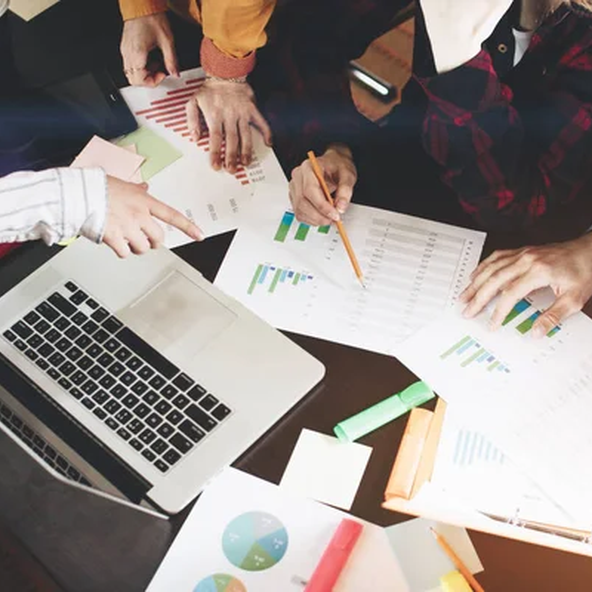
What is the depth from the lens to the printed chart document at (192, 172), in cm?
129.3
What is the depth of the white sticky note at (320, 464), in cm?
105.2
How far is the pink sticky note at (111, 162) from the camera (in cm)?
128.9
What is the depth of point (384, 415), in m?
1.081
